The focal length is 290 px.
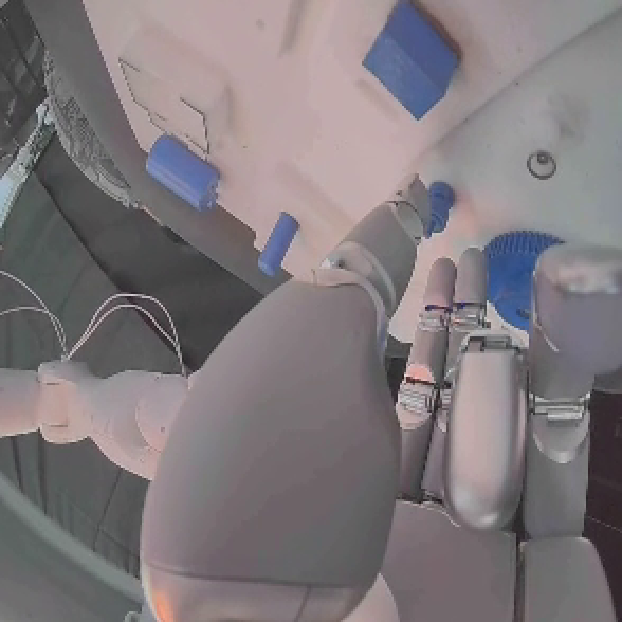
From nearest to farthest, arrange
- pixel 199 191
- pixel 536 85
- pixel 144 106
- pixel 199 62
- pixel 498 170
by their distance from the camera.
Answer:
pixel 536 85 → pixel 498 170 → pixel 199 62 → pixel 144 106 → pixel 199 191

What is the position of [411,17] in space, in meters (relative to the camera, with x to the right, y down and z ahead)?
(0.024, -0.064, 0.060)

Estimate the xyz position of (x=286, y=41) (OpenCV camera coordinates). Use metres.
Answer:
(-0.013, -0.085, 0.097)

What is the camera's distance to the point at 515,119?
0.228 feet

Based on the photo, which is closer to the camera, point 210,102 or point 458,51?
point 458,51

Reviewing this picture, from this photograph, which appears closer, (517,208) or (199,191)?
(517,208)

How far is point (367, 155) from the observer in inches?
4.94

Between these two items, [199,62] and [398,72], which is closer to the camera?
[398,72]

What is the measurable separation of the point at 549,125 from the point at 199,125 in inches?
6.68

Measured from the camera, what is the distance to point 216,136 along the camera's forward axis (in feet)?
0.574

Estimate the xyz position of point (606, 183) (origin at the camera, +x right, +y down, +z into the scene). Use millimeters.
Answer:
(95, -37, 59)

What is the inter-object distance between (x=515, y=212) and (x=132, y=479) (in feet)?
4.651

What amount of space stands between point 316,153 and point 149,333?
1231mm

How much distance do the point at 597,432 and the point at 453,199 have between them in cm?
66.5

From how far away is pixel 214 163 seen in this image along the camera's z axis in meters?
0.232

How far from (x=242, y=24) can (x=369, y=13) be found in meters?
0.057

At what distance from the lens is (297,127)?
0.139 meters

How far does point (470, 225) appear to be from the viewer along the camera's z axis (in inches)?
4.67

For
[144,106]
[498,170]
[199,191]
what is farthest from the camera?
[199,191]

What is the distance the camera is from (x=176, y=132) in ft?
0.659

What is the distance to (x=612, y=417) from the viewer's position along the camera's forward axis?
37.2 centimetres

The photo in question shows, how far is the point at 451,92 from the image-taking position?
0.245 feet

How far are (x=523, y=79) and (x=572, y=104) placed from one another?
0.052 feet
